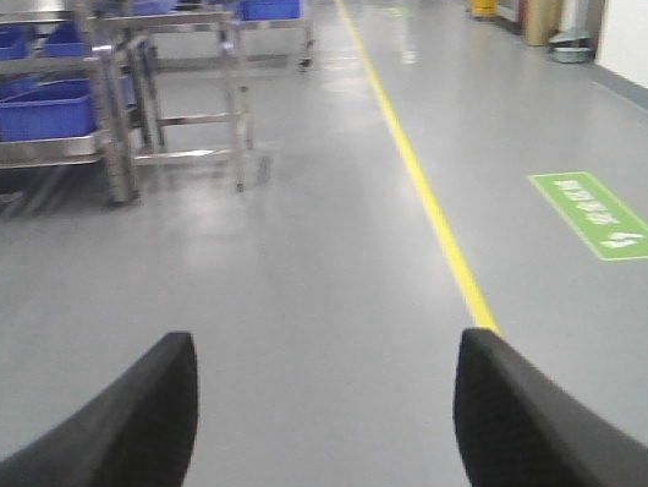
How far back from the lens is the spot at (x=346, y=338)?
The spot at (x=346, y=338) sits about 174.4 cm away.

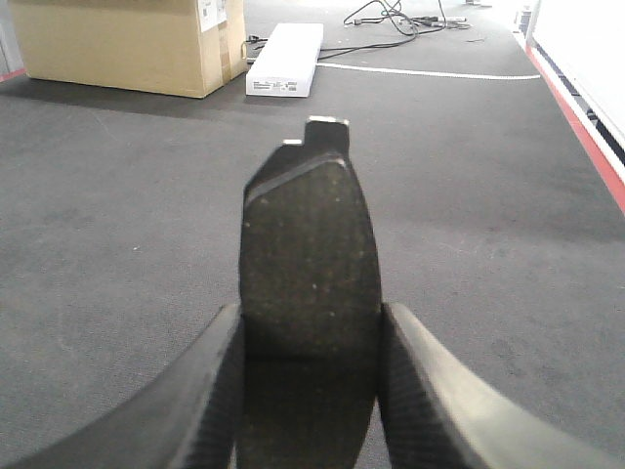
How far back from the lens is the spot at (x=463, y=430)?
The spot at (x=463, y=430) sits about 6.8 cm away.

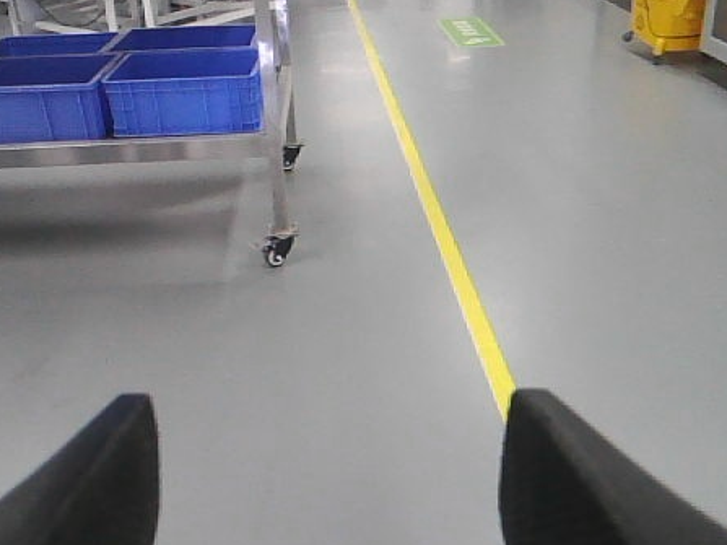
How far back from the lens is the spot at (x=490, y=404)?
The spot at (x=490, y=404) sits about 171.2 cm away.

